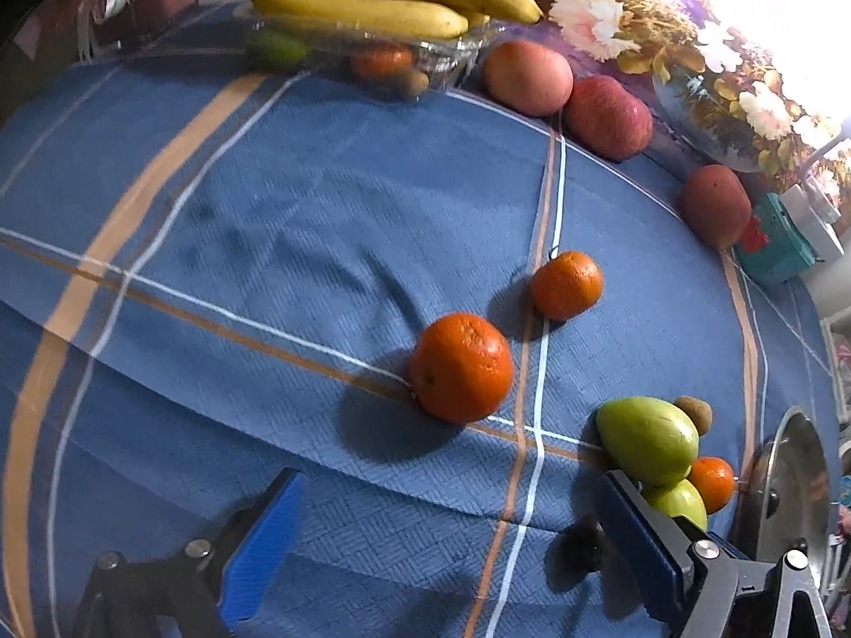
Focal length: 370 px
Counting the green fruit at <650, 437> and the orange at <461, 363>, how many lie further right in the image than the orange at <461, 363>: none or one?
one
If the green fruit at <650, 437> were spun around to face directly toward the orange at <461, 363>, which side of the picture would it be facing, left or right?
left
